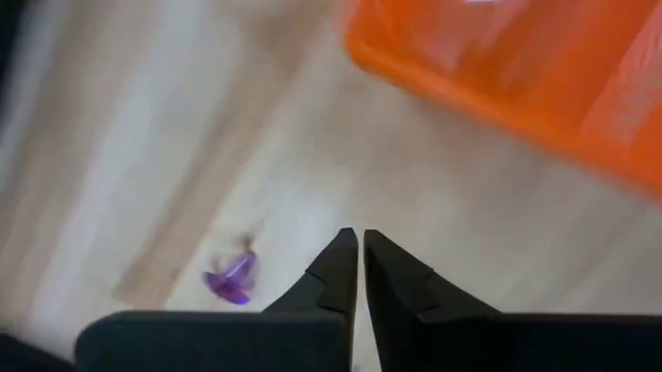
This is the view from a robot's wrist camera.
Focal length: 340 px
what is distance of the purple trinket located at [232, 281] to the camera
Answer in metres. 0.155
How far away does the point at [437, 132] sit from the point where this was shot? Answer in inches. 5.2
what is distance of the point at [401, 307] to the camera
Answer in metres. 0.065
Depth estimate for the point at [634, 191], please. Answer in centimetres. 13.9
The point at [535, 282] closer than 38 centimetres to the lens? yes
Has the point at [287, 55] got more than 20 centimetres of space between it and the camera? no
